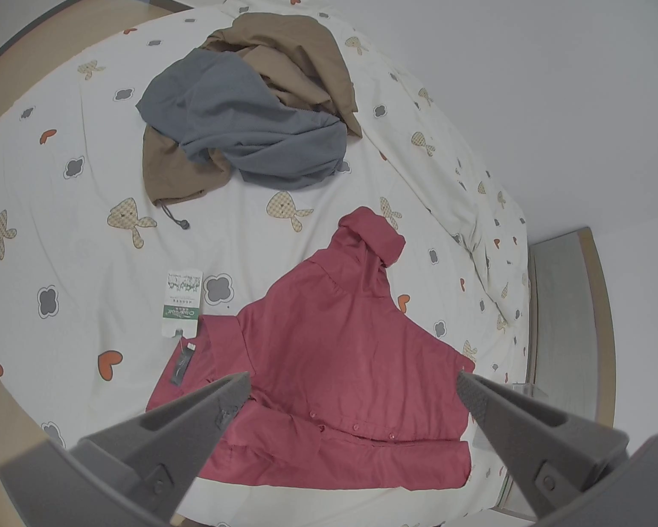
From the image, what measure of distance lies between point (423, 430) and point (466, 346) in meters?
0.271

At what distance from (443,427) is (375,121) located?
0.836 m

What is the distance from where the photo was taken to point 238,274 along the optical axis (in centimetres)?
32.1

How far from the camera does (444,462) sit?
0.354 m

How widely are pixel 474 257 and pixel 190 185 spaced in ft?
2.520

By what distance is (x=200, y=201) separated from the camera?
318 mm

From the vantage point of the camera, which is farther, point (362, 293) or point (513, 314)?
point (513, 314)

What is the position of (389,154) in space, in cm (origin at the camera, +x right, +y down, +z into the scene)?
(16.7, -31.0, 57.3)

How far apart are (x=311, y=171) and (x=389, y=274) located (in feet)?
0.858

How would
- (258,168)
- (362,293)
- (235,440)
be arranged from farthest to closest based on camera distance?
1. (362,293)
2. (258,168)
3. (235,440)

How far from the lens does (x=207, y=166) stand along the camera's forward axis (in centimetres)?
31.5

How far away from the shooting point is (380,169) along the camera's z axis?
0.546 metres

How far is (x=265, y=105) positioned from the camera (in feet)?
0.873

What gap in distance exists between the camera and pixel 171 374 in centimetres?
23.7

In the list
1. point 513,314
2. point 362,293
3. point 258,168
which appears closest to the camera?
point 258,168

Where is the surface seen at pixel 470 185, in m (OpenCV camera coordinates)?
(0.519, -0.292, 0.696)

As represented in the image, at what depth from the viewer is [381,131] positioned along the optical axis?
566mm

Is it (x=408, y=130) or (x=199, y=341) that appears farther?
(x=408, y=130)

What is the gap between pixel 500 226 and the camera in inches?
31.01

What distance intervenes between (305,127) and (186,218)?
228mm

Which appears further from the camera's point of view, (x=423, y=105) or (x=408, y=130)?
(x=423, y=105)

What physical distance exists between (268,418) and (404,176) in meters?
0.629

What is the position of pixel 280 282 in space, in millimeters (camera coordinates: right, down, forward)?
(-67, 26, 306)
